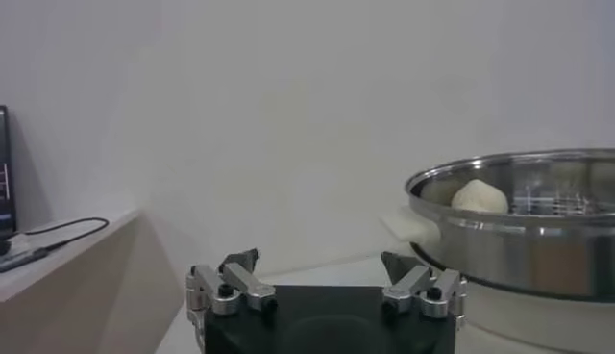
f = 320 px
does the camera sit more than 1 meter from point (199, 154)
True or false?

False.

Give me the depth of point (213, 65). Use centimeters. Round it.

64 centimeters.

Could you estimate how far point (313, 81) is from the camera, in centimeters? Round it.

65 centimeters.

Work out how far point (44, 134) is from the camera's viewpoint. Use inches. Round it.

26 inches.

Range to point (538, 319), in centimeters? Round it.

28 centimeters.

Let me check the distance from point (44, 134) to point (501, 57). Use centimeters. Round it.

96 centimeters.

